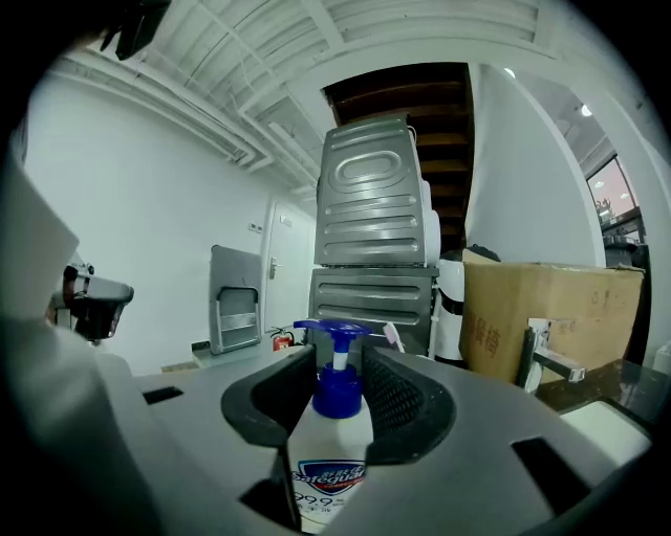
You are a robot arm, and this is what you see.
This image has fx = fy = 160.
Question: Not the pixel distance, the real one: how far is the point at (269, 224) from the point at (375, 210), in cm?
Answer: 209.9 cm

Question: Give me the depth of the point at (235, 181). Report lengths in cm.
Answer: 169.3 cm

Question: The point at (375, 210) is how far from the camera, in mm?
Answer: 626 mm

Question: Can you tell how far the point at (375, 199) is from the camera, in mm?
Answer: 631 mm

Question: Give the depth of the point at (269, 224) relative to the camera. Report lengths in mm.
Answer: 2288 mm

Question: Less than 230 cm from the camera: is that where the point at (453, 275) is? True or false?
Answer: true

